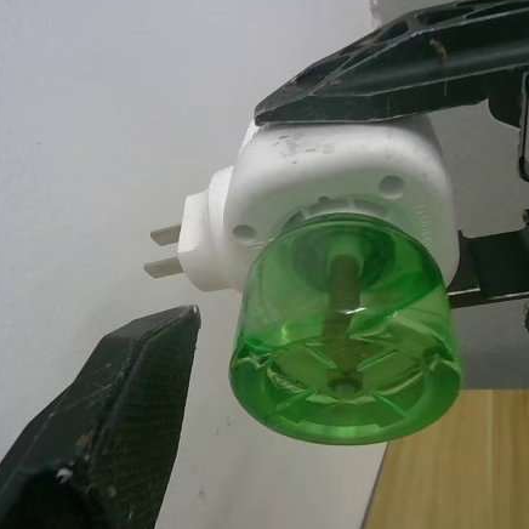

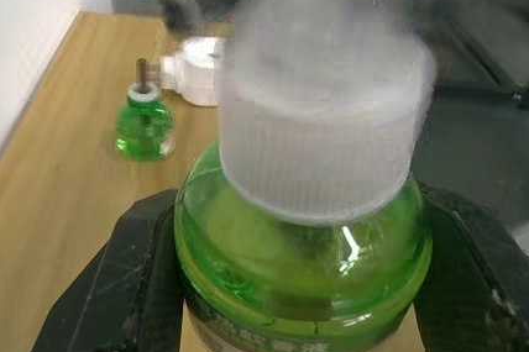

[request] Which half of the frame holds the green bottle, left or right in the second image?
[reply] left
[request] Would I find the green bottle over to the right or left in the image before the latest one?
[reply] right
